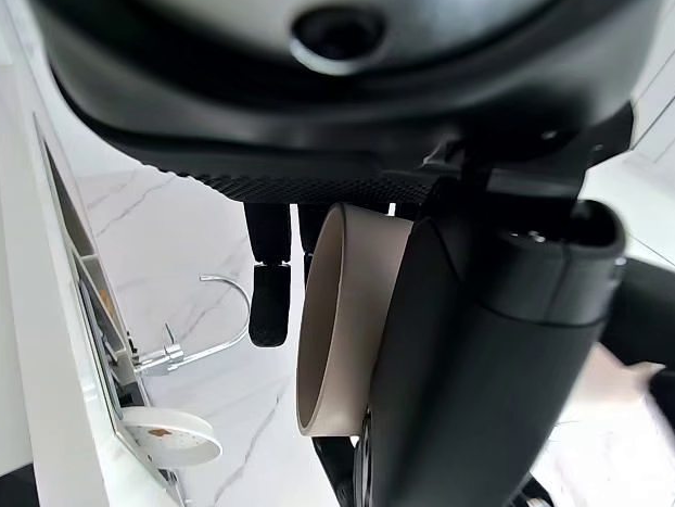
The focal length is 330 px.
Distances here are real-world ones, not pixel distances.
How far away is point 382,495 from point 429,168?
86mm

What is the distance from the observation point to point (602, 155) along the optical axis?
59 mm

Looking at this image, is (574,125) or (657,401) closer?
(574,125)

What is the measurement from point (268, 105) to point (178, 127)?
0.016 metres

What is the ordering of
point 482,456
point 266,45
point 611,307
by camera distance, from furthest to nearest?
point 611,307 > point 482,456 > point 266,45

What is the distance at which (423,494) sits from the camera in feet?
0.251

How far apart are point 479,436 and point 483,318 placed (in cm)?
2.8

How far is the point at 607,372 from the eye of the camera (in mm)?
105

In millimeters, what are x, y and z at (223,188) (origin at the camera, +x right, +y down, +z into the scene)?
(-35, -20, 103)

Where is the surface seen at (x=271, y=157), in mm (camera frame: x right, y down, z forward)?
(-12, -17, 60)

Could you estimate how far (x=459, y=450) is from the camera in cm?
6.9

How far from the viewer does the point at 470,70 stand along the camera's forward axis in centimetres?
4.6

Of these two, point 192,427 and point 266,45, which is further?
point 192,427

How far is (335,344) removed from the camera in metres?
0.096

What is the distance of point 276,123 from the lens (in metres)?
0.053

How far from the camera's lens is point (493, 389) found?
62 mm

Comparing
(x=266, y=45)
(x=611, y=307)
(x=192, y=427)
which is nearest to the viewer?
(x=266, y=45)

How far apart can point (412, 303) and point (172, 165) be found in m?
0.056

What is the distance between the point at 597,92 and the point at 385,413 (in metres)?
0.075

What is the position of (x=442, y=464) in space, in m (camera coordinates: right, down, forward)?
(0.024, 0.048, 0.072)

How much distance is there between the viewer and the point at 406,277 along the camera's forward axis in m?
0.072

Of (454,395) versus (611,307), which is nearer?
(454,395)
